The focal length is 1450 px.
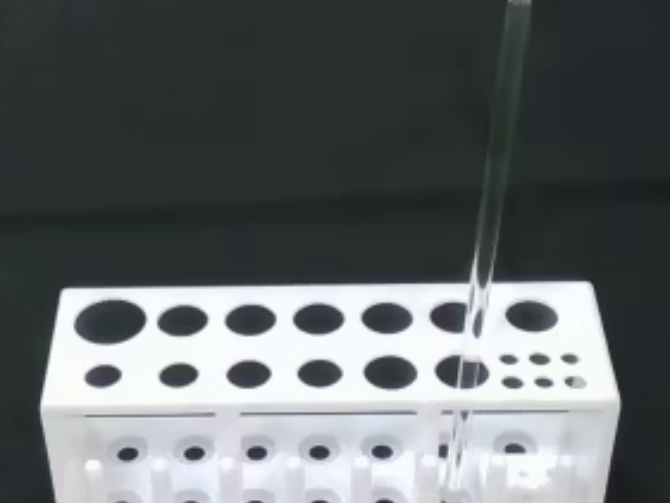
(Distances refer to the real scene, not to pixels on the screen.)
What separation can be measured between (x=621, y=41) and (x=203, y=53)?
266mm

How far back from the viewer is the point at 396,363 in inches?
23.38

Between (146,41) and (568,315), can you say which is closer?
(568,315)

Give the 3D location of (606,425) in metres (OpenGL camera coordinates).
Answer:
(0.107, -0.069, -0.582)

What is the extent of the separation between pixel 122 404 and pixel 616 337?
0.273 m

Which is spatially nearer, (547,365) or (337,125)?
(547,365)

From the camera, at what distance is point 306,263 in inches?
30.35

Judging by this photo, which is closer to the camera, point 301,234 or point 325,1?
point 301,234

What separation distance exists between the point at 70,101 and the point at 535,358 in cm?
40.7

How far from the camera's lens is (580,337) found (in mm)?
601

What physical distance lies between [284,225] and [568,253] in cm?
15.3

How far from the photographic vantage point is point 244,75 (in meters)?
0.912

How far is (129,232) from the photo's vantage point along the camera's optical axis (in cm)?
79.2

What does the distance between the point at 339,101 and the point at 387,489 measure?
34.9 cm

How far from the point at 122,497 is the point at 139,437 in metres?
0.031

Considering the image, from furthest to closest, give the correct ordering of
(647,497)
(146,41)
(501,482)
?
(146,41), (647,497), (501,482)

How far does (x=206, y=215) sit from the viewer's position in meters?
0.803

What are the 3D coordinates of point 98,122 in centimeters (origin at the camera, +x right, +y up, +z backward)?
(-14.2, 7.8, -87.1)

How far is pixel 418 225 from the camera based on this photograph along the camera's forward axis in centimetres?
79.5

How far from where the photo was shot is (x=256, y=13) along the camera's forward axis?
970 mm

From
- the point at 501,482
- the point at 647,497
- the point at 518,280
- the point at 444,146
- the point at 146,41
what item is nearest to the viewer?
the point at 501,482

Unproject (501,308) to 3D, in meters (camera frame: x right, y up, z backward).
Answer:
(0.070, -0.024, -0.612)

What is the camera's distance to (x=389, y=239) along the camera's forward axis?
0.786 m
